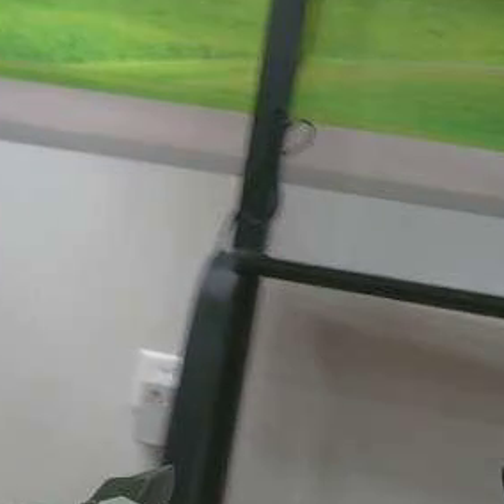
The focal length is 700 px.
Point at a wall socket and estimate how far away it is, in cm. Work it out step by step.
Pixel: (158, 370)
Endpoints: (143, 442), (162, 354)
Apparent span = sqrt((162 - 143)^2 + (442 - 354)^2) = 90 px
Physical span: about 12.3 cm
Depth = focal length * physical span / apparent span = 700 * 12.3 / 90 = 95.7 cm
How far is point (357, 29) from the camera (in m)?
0.920
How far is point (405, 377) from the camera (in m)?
0.940
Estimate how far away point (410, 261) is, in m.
0.934
